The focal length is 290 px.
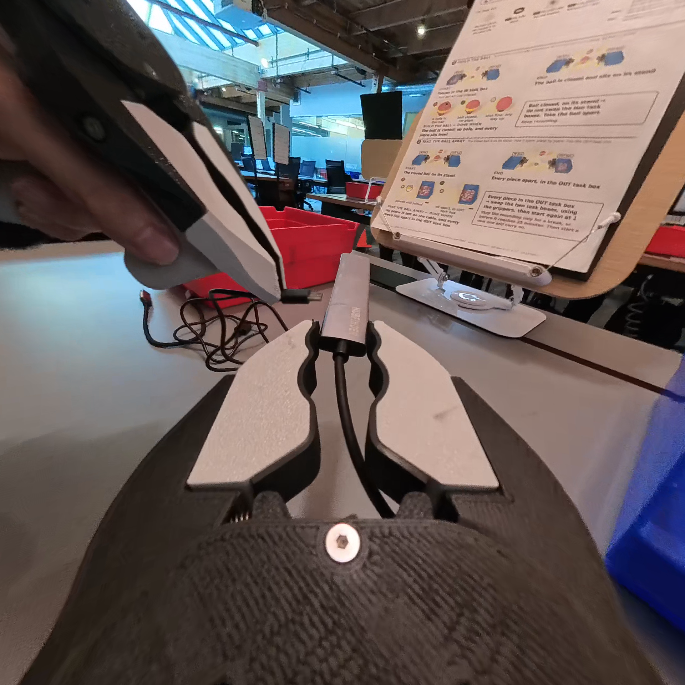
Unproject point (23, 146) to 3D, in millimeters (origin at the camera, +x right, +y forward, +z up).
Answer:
(-111, 100, 68)

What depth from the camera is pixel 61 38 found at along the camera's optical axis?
8.6cm

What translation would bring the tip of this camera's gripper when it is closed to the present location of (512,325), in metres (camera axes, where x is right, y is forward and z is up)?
(0.262, 0.300, 0.019)

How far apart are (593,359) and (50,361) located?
611 millimetres

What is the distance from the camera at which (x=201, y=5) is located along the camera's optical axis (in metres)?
4.806

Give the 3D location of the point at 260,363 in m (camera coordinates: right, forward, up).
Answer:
(-0.028, 0.099, -0.007)

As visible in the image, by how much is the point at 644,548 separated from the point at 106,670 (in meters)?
0.196

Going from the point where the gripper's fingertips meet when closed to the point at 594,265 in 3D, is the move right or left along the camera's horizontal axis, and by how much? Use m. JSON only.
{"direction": "right", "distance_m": 0.273}

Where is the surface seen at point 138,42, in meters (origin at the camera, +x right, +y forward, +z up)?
(-0.083, 0.117, 0.123)

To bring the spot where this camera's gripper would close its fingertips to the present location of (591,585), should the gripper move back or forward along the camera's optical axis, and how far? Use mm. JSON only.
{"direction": "back", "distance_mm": 96}

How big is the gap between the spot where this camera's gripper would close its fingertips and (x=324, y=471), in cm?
11.1

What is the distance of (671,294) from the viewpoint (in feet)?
3.800

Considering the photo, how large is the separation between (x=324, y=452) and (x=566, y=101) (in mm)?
486

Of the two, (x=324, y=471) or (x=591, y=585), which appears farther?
(x=324, y=471)

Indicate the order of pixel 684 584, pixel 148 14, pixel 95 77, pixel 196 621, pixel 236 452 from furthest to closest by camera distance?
1. pixel 148 14
2. pixel 684 584
3. pixel 95 77
4. pixel 236 452
5. pixel 196 621

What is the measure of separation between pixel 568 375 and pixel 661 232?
57.01 inches

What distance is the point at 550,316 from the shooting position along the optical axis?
1.656 ft

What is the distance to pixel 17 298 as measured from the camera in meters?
0.358

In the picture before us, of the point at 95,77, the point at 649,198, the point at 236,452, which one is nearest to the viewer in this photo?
the point at 236,452

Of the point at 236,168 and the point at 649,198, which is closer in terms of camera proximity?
the point at 236,168

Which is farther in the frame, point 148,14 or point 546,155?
point 148,14

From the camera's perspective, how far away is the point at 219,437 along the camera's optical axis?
0.073 meters

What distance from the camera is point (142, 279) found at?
140mm

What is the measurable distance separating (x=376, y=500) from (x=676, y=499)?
0.256 m

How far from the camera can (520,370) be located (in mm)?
339

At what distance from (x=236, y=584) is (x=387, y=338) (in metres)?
0.086

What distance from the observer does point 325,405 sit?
25.4 cm
